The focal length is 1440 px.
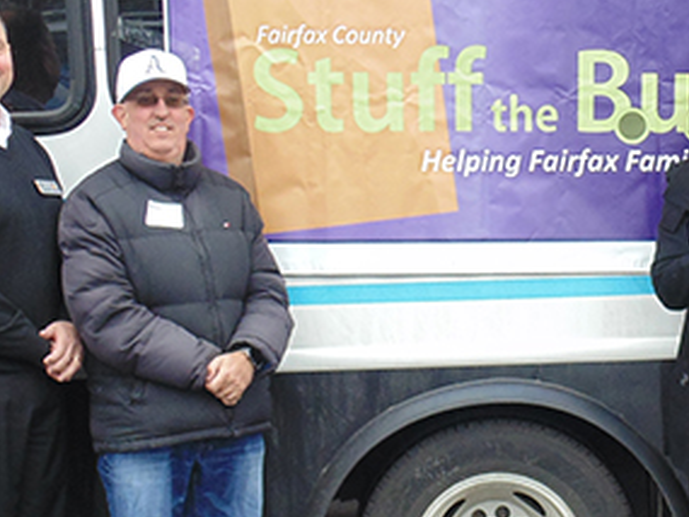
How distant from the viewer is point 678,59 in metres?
3.66

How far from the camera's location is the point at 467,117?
12.2ft

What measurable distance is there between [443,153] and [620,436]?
87cm

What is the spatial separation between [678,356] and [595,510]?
0.51 m

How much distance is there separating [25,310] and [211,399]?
0.47 m

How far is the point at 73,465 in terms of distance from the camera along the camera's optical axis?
3.77 meters

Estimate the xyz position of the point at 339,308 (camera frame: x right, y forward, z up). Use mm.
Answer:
(-9, 3779, -128)

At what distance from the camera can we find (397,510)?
380 centimetres

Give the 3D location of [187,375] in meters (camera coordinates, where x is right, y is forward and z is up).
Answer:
(-0.35, 3.41, -0.27)

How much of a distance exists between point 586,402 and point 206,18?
1.38 meters

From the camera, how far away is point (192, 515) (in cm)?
368

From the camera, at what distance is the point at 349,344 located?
3.78 metres

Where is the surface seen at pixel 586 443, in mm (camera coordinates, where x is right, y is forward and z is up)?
(646, 3826, -498)

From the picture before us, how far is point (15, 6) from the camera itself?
378 cm

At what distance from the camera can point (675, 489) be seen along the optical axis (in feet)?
12.2

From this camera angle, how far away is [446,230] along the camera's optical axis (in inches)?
147

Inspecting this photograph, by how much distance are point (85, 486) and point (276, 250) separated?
2.54ft

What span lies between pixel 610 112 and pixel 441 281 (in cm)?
62
